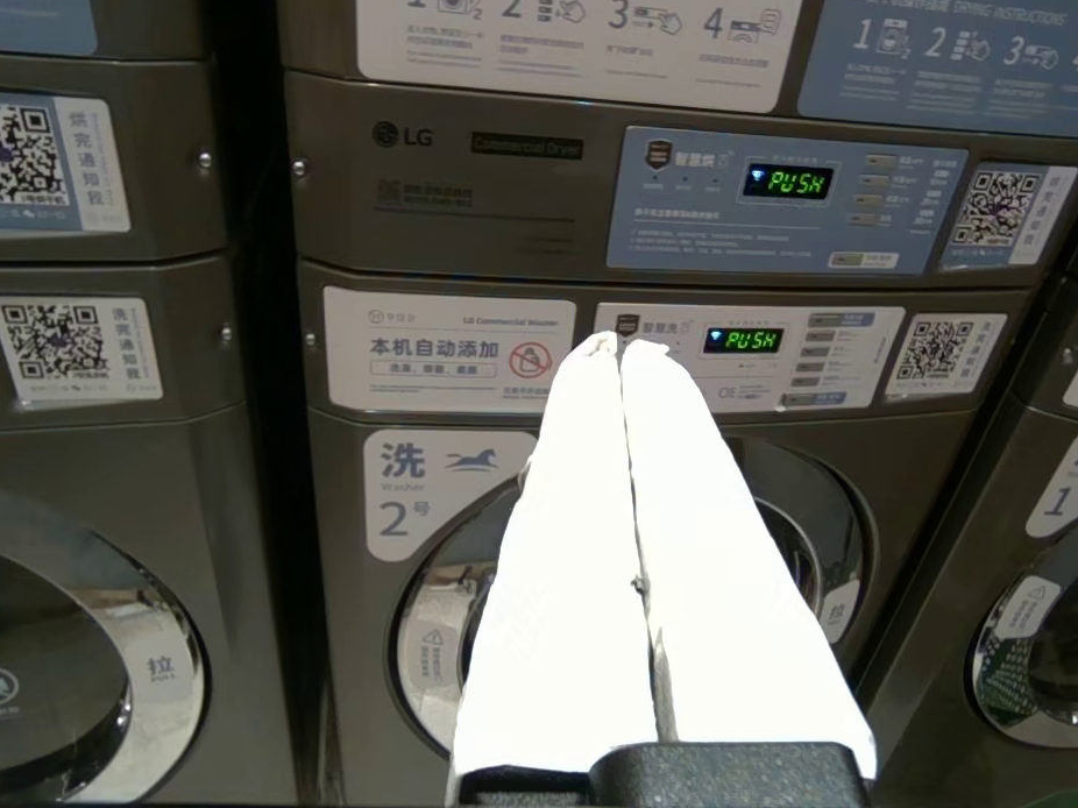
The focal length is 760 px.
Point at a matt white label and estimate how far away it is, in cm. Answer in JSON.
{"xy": [669, 44], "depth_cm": 49.7}
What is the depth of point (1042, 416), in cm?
77.3
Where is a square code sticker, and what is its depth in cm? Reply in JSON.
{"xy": [75, 339], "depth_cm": 55.5}
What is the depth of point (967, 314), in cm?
68.4
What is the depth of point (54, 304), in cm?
53.7
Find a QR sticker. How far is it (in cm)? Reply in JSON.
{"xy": [949, 341], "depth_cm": 69.7}
